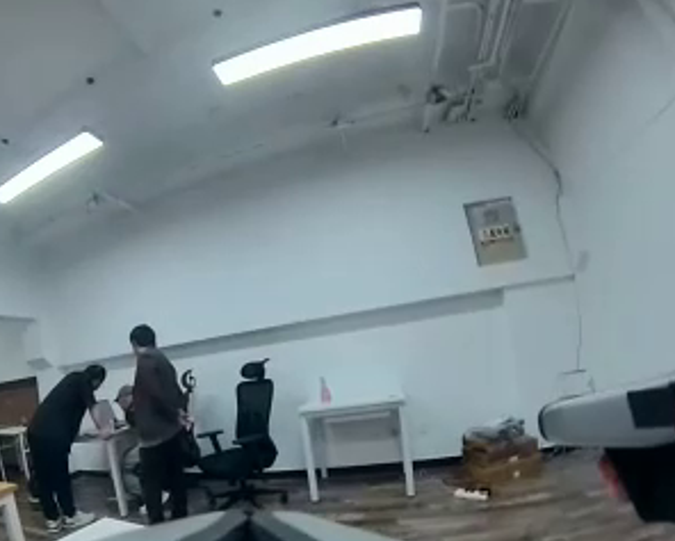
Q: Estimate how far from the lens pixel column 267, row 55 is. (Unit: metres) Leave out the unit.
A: 1.697
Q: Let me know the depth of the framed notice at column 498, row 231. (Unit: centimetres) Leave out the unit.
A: 284.8
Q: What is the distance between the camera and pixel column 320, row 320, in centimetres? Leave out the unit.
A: 281.4
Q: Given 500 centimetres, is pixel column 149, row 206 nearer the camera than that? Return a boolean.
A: True
